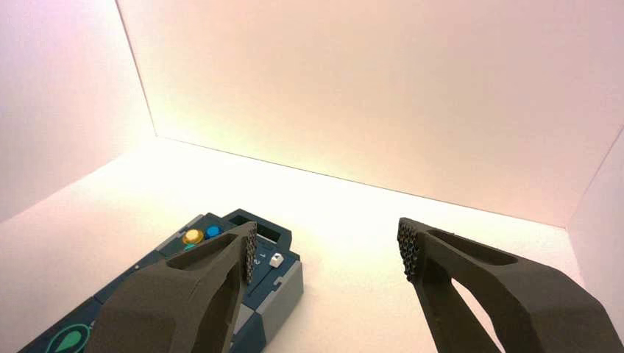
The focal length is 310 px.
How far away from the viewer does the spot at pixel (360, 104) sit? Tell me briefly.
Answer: Looking through the camera, the spot at pixel (360, 104) is about 66.2 centimeters away.
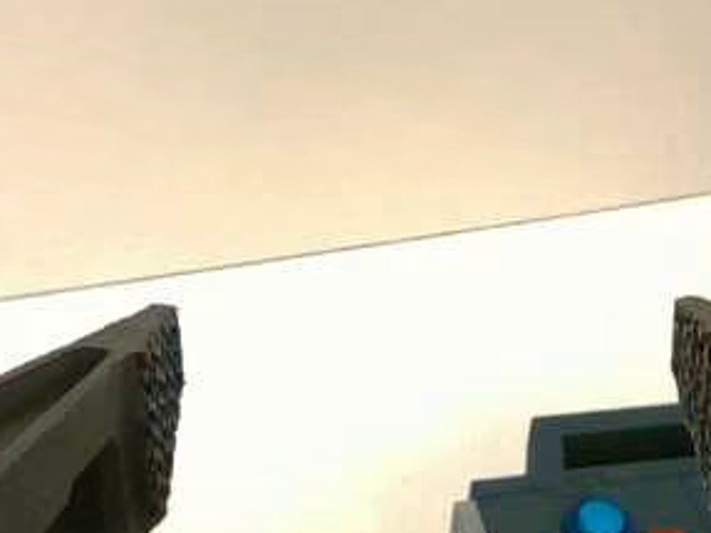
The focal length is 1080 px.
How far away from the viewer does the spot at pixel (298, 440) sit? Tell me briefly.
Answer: Looking through the camera, the spot at pixel (298, 440) is about 65.3 centimeters away.
